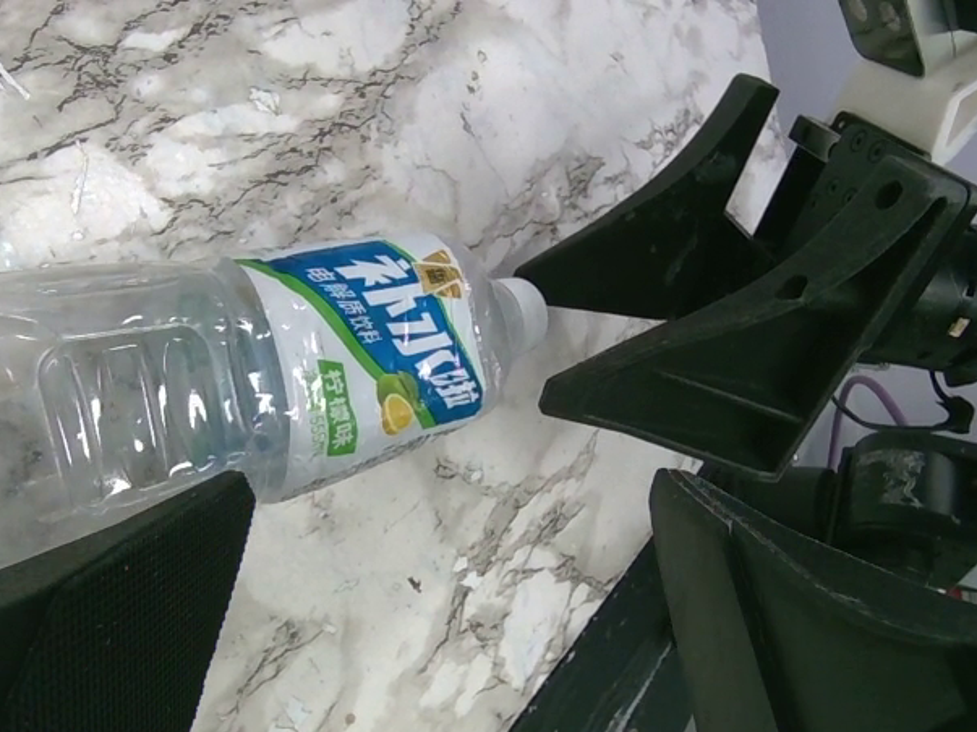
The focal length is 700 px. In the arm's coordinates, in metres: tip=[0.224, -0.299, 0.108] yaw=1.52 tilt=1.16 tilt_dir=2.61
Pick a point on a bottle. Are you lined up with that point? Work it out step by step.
Bottle: at (187, 405)
Going straight down, the gripper lands at: (325, 478)
Offset right in the picture: about -0.035 m
Offset up in the picture: about 0.017 m
Picture right, in the arm's axes = (cos(yaw), sin(yaw)) = (cos(1.52), sin(1.52)) = (0.051, 0.999)
Picture up, in the arm's axes = (-sin(yaw), cos(yaw)) = (-0.999, 0.051)
Move = offset right * picture right + offset up * picture up = -0.035 * (0.051, 0.999) + 0.017 * (-0.999, 0.051) = (-0.019, -0.034) m
Target = tip + move = (0.224, -0.299) + (-0.019, -0.034) = (0.205, -0.333) m
Distance to move = sqrt((-0.019)^2 + (-0.034)^2) = 0.039 m
Lined up (within 0.02 m)? 0.039 >= 0.02, so no
